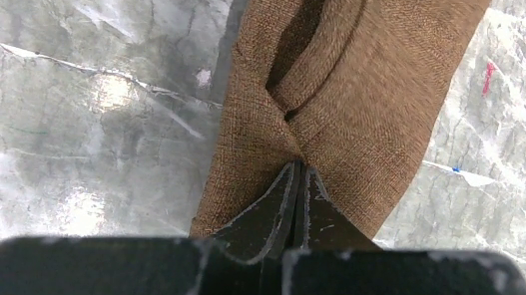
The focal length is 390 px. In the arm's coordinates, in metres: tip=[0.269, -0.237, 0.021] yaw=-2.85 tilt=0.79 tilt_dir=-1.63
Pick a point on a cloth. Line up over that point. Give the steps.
Cloth: at (344, 66)
Spot straight below the gripper: (293, 167)
Offset right in the image ≈ 0.014 m
Offset up in the image ≈ 0.042 m
Image right, in the arm's axes = (cos(yaw), sin(yaw)) = (cos(-2.85), sin(-2.85)) = (-0.958, -0.287)
Image up, in the arm's axes = (-sin(yaw), cos(yaw)) = (0.287, -0.958)
Move = offset right · image right + offset up · image up = 0.014 · (-0.958, -0.287) + 0.042 · (0.287, -0.958) = (-0.001, -0.044) m
New position = tip + move = (0.269, -0.237) + (-0.001, -0.044) = (0.268, -0.281) m
Length of the move = √((-0.001)² + (-0.044)²) = 0.044 m
Lined up before the move (within 0.02 m)? 0.044 ≥ 0.02, so no
